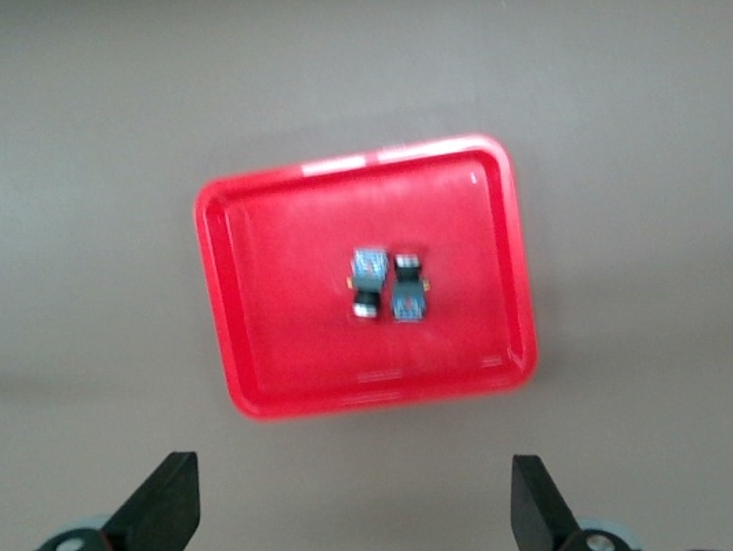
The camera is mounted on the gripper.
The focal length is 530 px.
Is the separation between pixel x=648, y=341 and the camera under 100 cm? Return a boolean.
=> True
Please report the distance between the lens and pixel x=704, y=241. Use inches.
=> 20.9 in.
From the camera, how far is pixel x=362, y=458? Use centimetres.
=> 61.3 cm.
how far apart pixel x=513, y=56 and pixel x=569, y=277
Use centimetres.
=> 23.6 cm.
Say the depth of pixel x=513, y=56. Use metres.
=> 0.529 m.
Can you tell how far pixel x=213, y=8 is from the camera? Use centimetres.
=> 56.1 cm.
